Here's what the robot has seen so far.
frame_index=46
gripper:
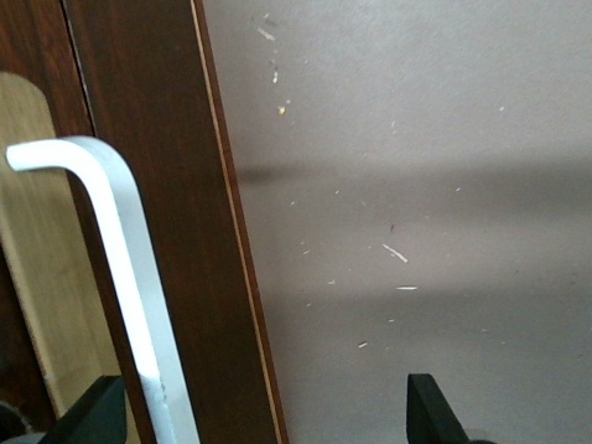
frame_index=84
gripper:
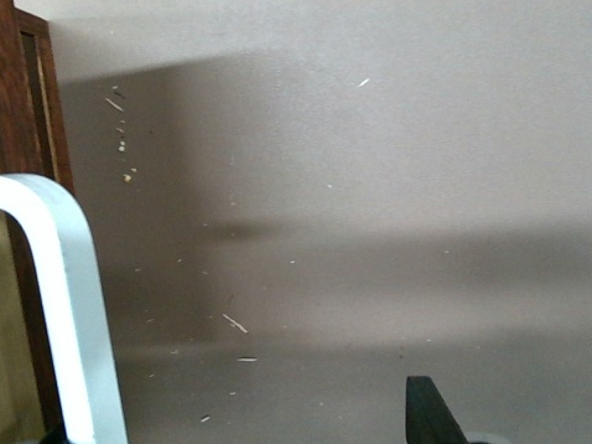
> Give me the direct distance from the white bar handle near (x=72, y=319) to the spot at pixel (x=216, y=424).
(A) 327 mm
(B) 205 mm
B
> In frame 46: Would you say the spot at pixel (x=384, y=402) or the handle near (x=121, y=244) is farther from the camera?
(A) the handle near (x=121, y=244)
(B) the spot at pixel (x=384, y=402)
B
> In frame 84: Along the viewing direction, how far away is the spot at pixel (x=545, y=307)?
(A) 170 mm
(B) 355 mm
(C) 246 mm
C
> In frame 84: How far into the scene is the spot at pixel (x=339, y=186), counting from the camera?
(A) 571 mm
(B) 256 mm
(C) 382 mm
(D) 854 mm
B
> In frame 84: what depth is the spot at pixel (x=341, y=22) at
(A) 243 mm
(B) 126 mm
A
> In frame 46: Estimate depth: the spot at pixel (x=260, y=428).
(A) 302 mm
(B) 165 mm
A
